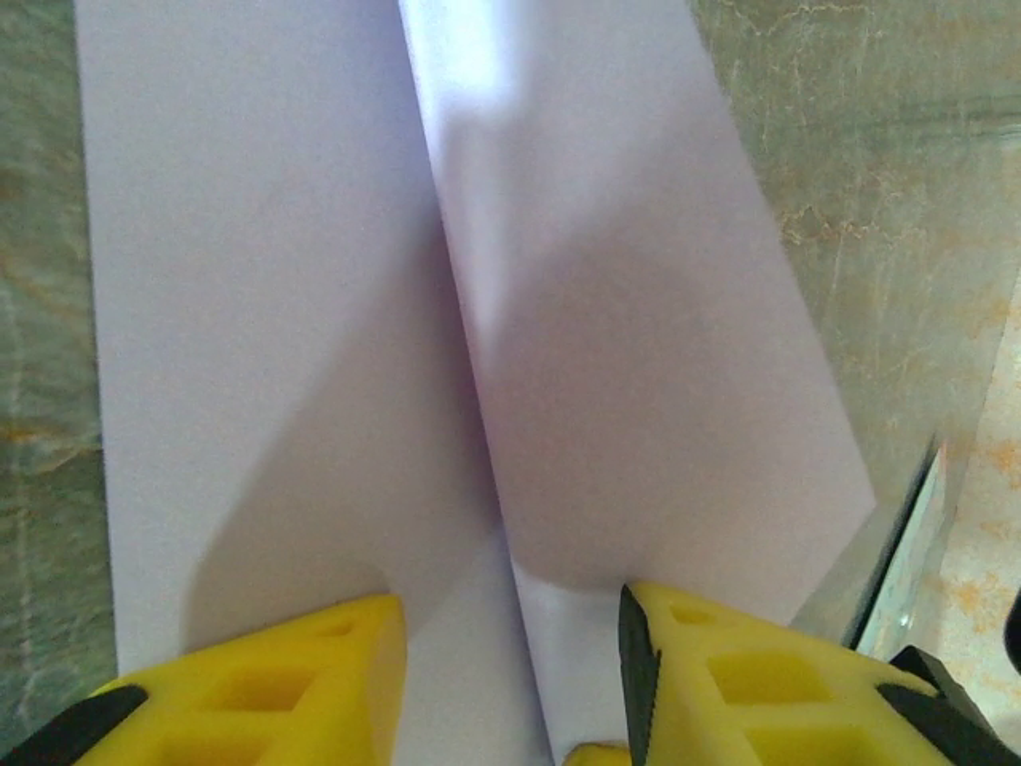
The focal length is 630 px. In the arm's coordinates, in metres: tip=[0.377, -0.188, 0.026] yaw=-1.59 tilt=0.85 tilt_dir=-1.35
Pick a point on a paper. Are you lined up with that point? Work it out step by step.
Paper: pixel (607, 319)
Where the gripper would land if lowered straight down: (445, 580)
Gap right in the picture: about 0.028 m
Gap up in the picture: about 0.041 m
Picture right, in the arm's axes = (cos(yaw), sin(yaw)) = (cos(-1.59), sin(-1.59)) = (-0.019, -1.000)
Picture up, in the arm's axes = (-sin(yaw), cos(yaw)) = (1.000, -0.019)
Move = gap right * picture right + gap up * picture up = 0.028 * (-0.019, -1.000) + 0.041 * (1.000, -0.019) = (0.040, -0.029) m
Goal = tip + move = (0.377, -0.188) + (0.040, -0.029) = (0.417, -0.217) m
Length of the move = sqrt(0.040^2 + (-0.029)^2) = 0.049 m
Lined up (within 0.02 m)? 0.049 >= 0.02, so no
